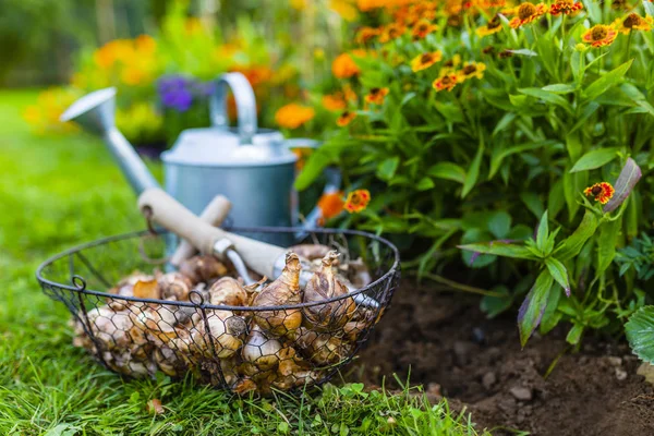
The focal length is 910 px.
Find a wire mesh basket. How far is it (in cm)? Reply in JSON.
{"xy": [217, 313], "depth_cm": 87.8}
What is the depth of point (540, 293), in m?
0.892
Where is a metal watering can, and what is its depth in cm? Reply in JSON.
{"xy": [216, 160], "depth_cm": 114.7}
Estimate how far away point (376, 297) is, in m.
0.903
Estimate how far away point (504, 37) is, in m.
0.946
